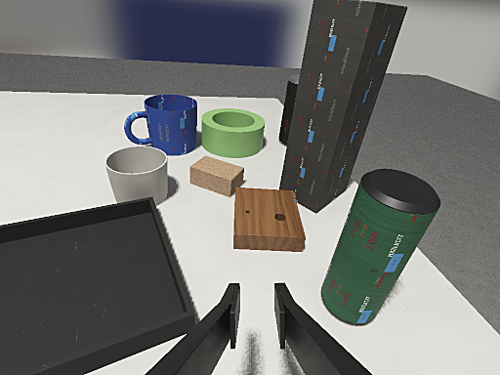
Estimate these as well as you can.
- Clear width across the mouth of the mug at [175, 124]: 8.1 cm
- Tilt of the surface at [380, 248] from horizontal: 90 deg
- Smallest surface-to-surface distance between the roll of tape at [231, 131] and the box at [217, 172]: 5.8 cm
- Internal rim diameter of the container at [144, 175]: 6.8 cm
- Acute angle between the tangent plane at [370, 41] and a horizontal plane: 89 deg
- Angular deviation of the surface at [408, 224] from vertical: 0 deg
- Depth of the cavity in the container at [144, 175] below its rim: 5.0 cm
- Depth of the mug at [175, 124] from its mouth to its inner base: 7.4 cm
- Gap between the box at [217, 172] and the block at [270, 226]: 0.8 cm
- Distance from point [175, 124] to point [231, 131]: 8.9 cm
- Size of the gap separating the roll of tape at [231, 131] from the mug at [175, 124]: 0.8 cm
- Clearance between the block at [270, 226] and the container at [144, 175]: 8.9 cm
